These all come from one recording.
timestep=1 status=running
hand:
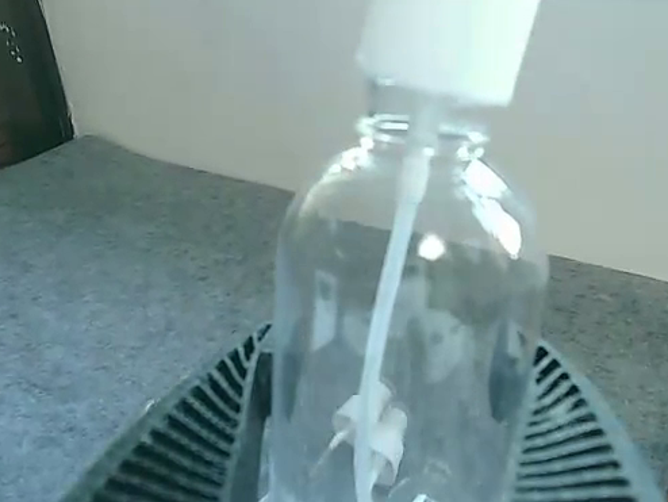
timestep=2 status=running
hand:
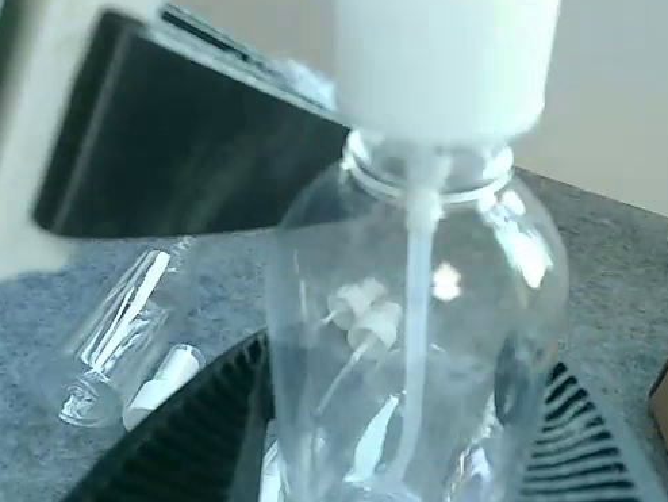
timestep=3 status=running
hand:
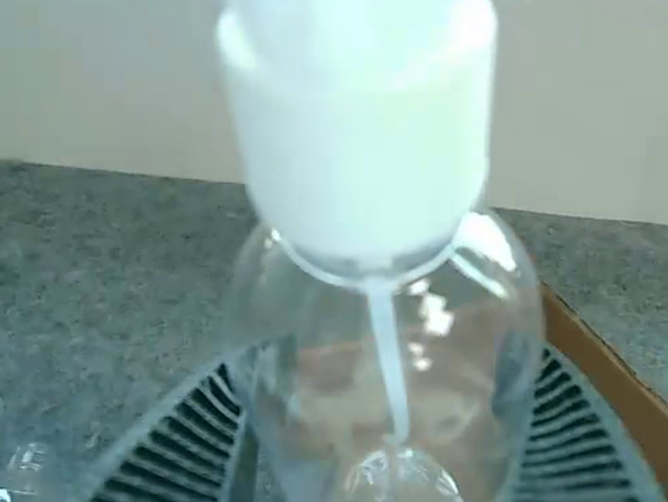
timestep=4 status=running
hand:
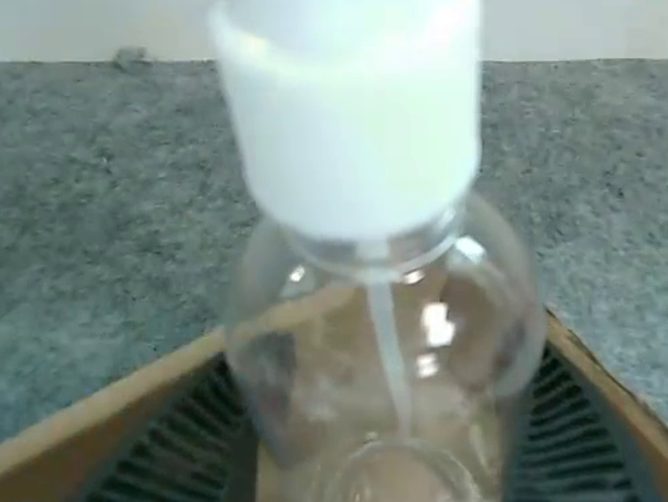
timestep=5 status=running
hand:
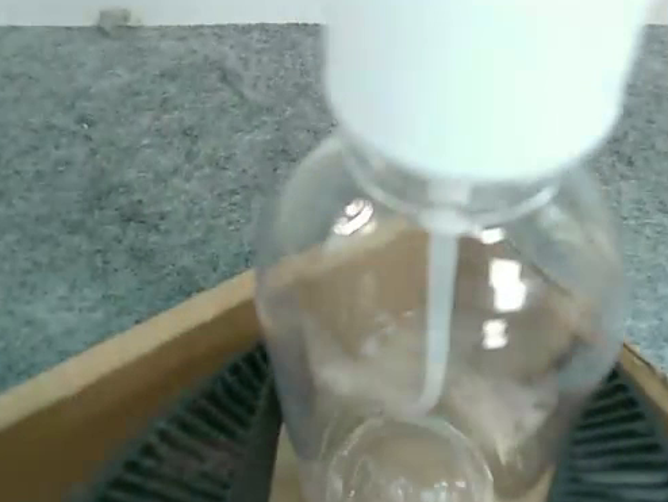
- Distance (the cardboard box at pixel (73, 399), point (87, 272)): 7 centimetres
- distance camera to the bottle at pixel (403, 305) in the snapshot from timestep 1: 9 centimetres
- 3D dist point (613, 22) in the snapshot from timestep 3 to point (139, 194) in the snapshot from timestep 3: 34 centimetres
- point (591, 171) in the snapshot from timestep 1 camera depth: 43 centimetres
